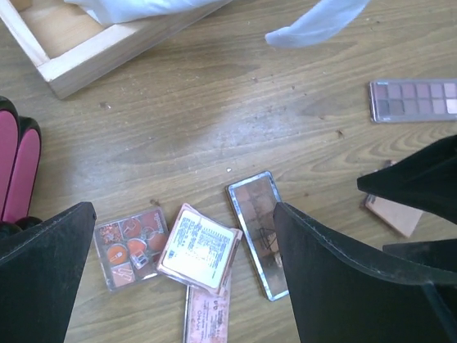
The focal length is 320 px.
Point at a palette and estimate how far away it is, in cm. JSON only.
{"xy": [400, 100], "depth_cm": 39.0}
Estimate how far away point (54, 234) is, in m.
0.11
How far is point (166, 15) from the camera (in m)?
0.30
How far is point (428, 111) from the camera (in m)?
0.40
